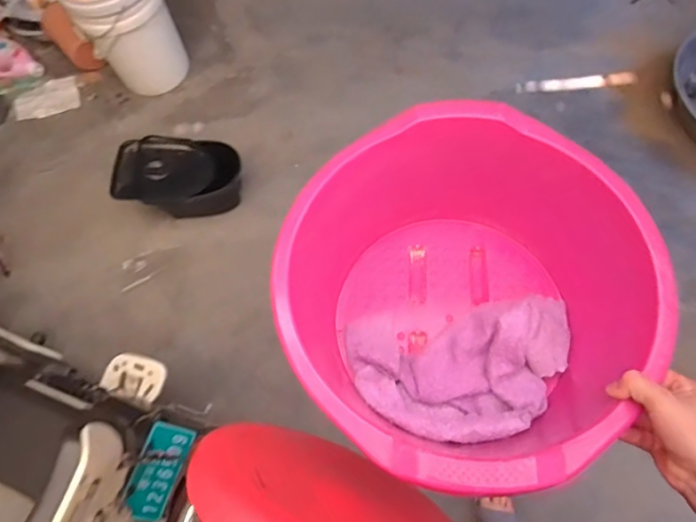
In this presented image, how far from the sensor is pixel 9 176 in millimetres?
2067

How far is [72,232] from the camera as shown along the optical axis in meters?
1.798

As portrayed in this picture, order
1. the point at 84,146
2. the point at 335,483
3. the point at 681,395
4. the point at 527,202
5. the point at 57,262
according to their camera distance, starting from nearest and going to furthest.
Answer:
the point at 681,395 < the point at 335,483 < the point at 527,202 < the point at 57,262 < the point at 84,146

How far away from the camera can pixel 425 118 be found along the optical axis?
1.995 feet

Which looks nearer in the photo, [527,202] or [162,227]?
[527,202]

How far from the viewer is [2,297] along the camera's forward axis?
5.421ft

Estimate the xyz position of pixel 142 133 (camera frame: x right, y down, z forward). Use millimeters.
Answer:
(-834, -517, 2081)

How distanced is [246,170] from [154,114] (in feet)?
1.693

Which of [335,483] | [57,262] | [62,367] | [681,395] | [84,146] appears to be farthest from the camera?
[84,146]

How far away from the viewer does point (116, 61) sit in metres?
2.016

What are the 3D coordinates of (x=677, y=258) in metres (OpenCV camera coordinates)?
(1.114, -0.007, 1.733)

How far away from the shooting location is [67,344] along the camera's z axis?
1.734 m

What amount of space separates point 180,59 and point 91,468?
6.129ft

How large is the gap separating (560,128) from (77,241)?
1857mm

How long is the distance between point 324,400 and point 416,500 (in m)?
0.174

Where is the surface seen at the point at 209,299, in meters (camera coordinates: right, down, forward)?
(-0.496, 0.139, 1.843)

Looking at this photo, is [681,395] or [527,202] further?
[527,202]

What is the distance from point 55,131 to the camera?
2184 mm

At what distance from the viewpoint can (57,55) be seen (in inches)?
90.94

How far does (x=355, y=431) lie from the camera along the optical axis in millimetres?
464

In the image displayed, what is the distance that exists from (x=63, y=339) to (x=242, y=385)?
636mm

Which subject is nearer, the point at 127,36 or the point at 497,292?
the point at 497,292

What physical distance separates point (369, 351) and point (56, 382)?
81.4cm
